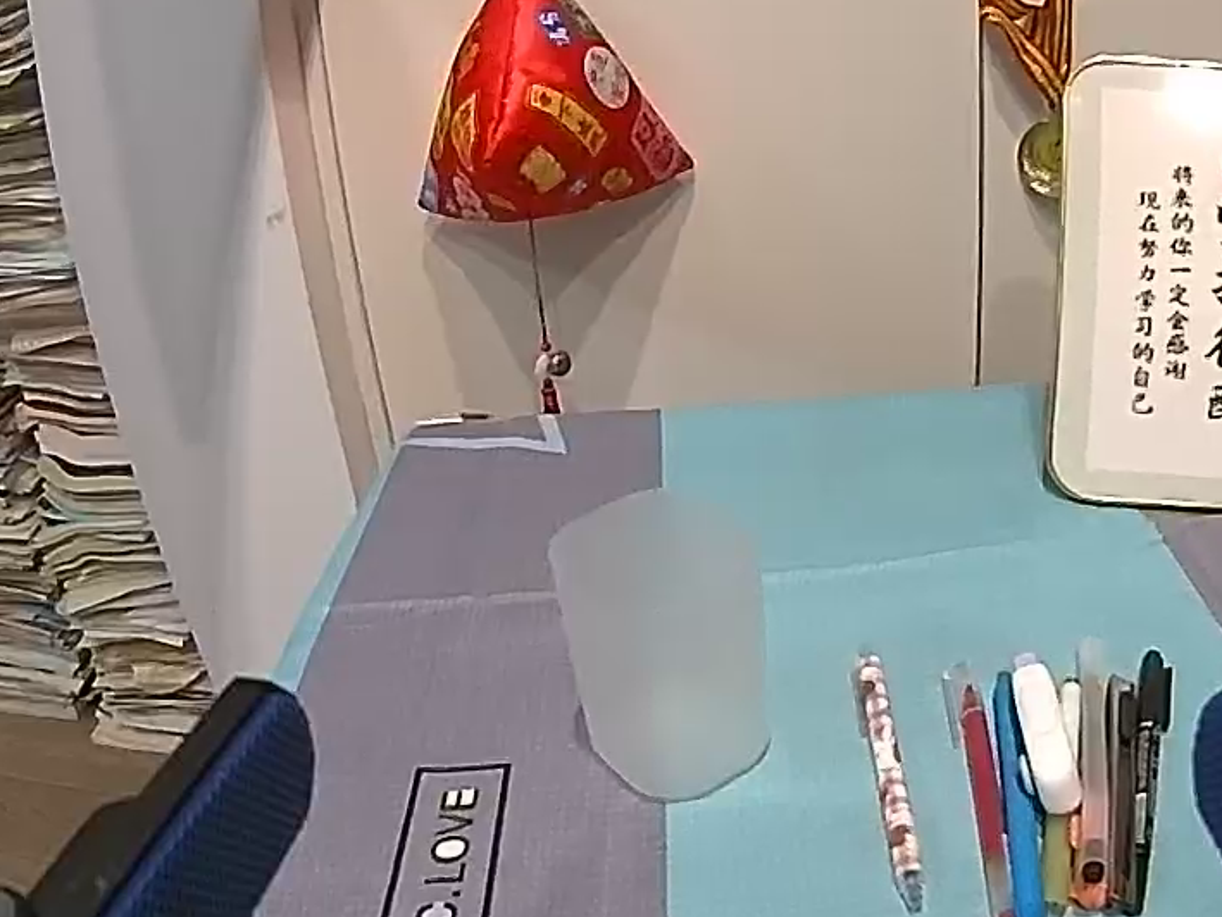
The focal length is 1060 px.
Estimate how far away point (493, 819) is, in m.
0.36
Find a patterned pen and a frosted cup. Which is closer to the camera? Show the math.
Patterned pen: pixel (871, 674), depth ≈ 42.4 cm
Frosted cup: pixel (660, 628), depth ≈ 33.7 cm
Comparison: 33.7 < 42.4
Answer: frosted cup
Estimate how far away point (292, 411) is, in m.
0.82
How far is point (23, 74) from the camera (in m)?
0.75
